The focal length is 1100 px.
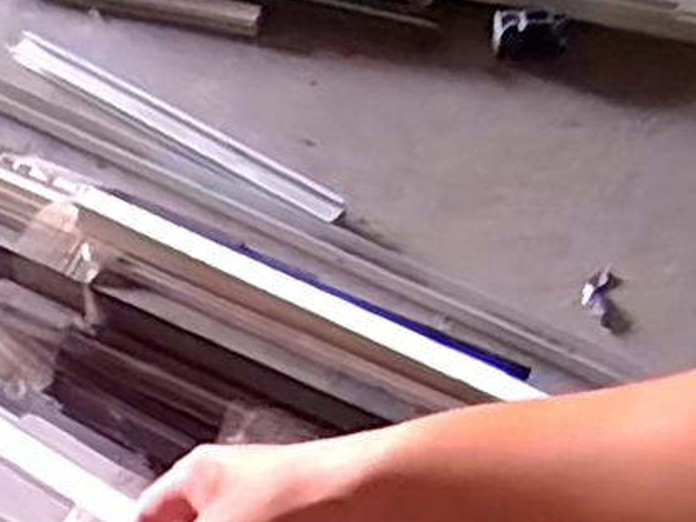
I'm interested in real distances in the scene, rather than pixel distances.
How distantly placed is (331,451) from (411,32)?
0.751m

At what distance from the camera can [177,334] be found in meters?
0.800

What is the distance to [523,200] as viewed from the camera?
1.068 m

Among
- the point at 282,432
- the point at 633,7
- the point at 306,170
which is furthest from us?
the point at 633,7

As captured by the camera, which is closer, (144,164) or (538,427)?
(538,427)

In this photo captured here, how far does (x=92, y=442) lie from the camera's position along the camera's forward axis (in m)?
0.830

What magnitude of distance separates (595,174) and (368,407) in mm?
446

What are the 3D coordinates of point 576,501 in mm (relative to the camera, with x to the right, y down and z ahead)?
(95, 100, 460)

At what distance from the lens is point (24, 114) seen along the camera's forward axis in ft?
3.671

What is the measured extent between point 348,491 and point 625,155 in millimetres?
718

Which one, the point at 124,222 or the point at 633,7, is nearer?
the point at 124,222

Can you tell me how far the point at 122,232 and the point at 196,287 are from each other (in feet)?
0.238

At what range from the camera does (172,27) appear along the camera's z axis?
120.9 centimetres

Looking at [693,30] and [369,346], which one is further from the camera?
[693,30]

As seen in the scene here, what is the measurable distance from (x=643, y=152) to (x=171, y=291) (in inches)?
21.26

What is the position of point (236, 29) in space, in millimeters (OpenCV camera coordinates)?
(-122, -252, 1190)

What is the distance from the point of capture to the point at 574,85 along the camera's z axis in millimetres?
1141

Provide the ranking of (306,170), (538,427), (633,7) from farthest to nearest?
(633,7), (306,170), (538,427)

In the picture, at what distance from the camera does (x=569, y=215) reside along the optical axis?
3.498 feet

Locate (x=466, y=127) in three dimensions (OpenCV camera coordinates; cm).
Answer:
(12.0, -13.6, 112.3)

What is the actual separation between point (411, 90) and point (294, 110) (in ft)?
0.423

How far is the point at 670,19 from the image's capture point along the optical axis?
116.0cm

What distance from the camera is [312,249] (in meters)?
1.007
